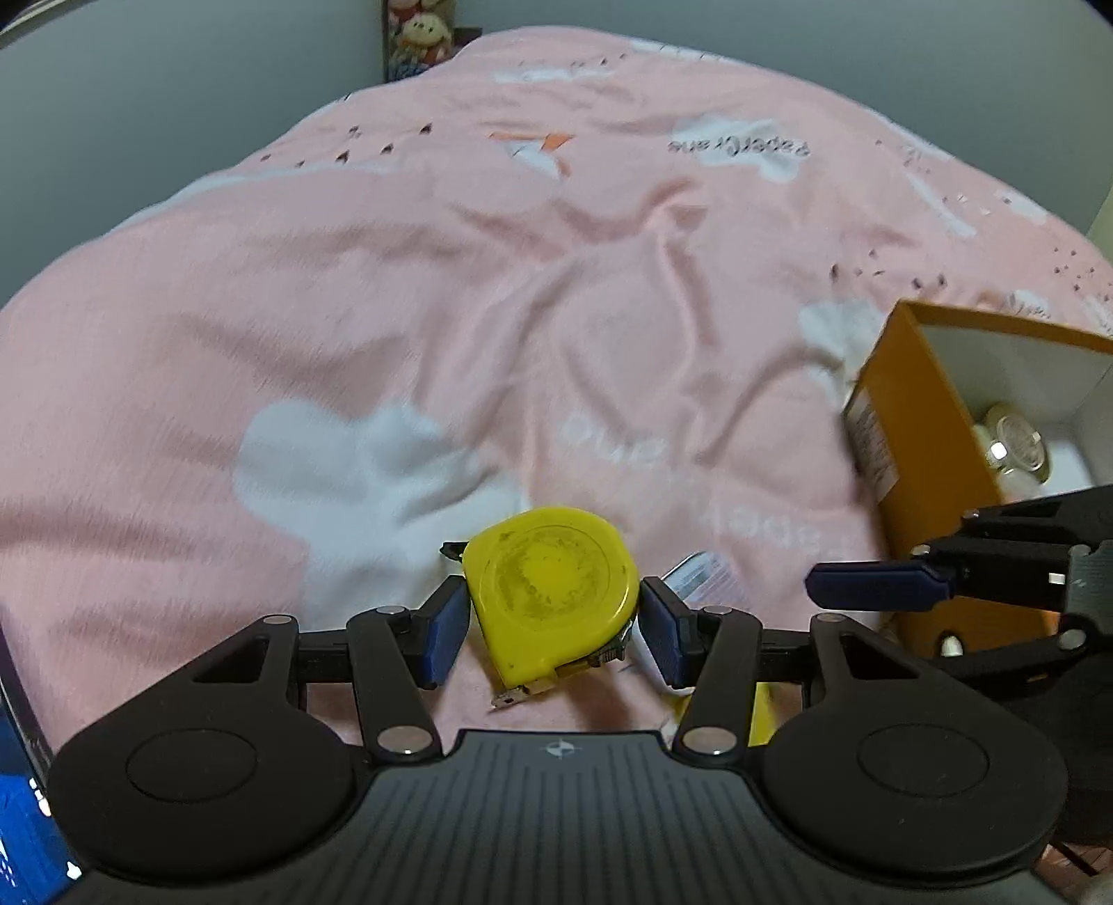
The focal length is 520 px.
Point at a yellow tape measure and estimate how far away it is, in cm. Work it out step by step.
Location: (550, 592)
Endpoints: (477, 621), (637, 570)
Span in pixels = √((637 - 477)² + (621 - 570)²) = 168 px
Actual span ≈ 4.7 cm
Depth = focal length × actual span / span in pixels = 520 × 4.7 / 168 = 14.5 cm
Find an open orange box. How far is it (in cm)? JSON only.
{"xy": [898, 432], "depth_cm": 24.9}
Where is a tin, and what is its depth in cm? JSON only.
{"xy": [703, 578], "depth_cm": 21.7}
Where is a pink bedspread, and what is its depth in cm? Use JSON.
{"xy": [487, 314], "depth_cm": 24.3}
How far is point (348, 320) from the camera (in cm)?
18.3
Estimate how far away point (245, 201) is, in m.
0.182
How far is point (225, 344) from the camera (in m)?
0.143
